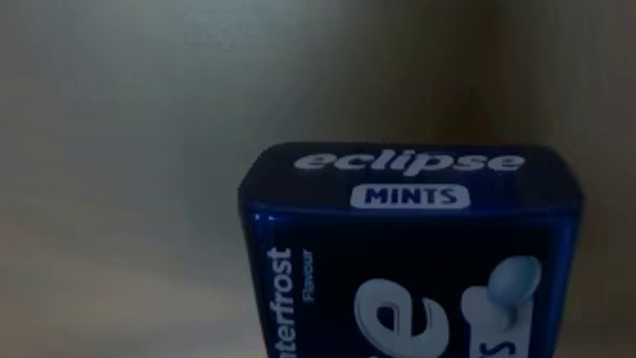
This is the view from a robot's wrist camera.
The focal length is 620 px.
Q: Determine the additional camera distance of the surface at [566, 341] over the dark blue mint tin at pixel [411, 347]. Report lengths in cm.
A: 9 centimeters
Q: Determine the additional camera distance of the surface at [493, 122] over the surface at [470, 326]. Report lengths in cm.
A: 8 centimeters
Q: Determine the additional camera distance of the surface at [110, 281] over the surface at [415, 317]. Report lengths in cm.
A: 10 centimeters
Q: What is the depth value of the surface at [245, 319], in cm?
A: 17 centimeters
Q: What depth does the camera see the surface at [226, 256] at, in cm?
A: 17 centimeters
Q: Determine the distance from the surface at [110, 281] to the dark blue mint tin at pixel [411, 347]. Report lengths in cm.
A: 12 centimeters
